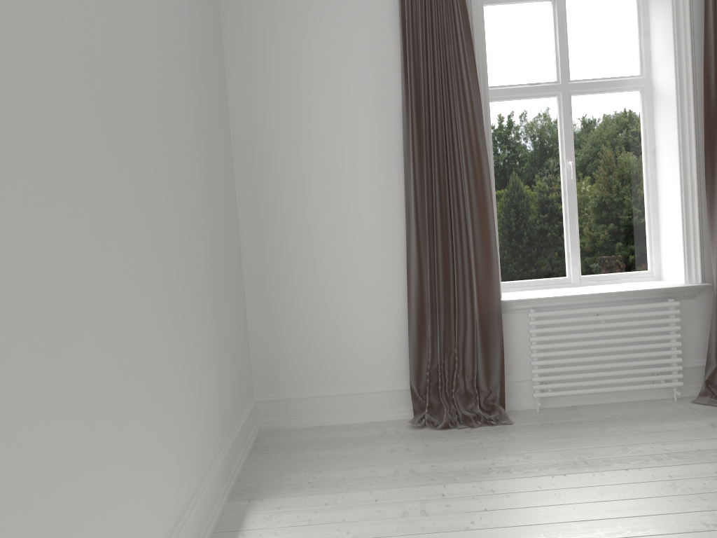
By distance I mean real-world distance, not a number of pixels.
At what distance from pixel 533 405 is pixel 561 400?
18 centimetres

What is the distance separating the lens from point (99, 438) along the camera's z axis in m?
1.54

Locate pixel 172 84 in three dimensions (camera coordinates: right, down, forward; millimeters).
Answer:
(-736, -730, 2458)

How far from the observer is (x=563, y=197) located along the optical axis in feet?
13.2

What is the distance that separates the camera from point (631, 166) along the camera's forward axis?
4.04 metres

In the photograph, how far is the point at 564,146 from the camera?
157 inches

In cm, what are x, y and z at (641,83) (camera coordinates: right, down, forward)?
(181, -119, 397)

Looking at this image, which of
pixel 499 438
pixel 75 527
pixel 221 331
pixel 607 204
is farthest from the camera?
pixel 607 204

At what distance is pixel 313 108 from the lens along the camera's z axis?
143 inches

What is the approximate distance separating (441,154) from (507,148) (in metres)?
0.70

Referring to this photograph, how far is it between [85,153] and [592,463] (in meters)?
2.48

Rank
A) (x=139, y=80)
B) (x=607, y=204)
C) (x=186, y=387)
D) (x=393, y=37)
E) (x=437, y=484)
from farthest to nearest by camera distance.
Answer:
(x=607, y=204)
(x=393, y=37)
(x=437, y=484)
(x=186, y=387)
(x=139, y=80)

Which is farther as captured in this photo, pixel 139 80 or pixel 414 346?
pixel 414 346

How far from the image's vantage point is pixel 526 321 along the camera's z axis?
3.73 m

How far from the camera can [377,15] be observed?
362 centimetres

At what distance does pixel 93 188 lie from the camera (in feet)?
5.30

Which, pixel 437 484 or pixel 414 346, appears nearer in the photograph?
pixel 437 484

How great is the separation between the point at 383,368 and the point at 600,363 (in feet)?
4.19

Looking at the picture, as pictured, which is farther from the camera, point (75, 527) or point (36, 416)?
point (75, 527)

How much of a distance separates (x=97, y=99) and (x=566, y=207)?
123 inches

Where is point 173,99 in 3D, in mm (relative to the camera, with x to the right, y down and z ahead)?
(-731, -670, 2462)

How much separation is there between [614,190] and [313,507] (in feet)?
9.16

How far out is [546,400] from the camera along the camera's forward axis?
147 inches
